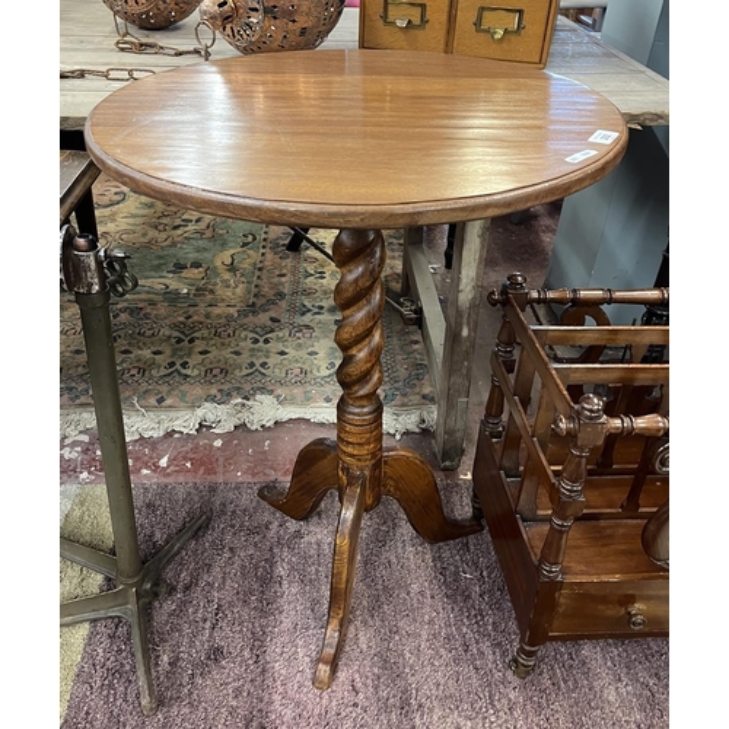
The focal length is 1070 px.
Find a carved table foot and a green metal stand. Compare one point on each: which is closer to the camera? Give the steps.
Carved table foot: pixel (420, 497), depth ≈ 163.5 cm
Green metal stand: pixel (114, 462), depth ≈ 146.1 cm
Comparison: 146.1 < 163.5
Closer: green metal stand
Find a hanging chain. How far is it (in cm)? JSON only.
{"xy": [142, 48], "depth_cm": 178.4}
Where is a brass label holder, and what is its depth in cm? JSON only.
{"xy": [499, 21], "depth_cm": 160.8}
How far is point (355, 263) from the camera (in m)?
1.375
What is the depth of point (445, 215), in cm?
113.0
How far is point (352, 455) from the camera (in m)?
1.532
